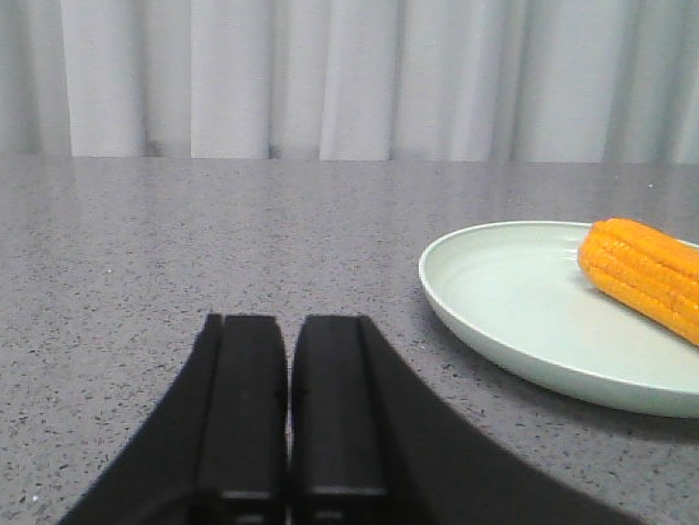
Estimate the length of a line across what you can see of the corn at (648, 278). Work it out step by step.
Actual size ≈ 4.3 cm
Edges: (632, 307), (672, 237)
Size in the image = sqrt((672 - 632)^2 + (307 - 237)^2) = 81 px
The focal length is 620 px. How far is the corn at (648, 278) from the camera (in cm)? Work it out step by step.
Depth = focal length * actual size / size in the image = 620 * 4.3 / 81 = 32.9 cm
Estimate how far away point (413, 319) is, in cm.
34.8
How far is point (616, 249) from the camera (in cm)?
34.8
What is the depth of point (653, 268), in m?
0.33
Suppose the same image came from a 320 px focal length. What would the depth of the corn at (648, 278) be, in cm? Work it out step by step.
Depth = focal length * actual size / size in the image = 320 * 4.3 / 81 = 17.0 cm
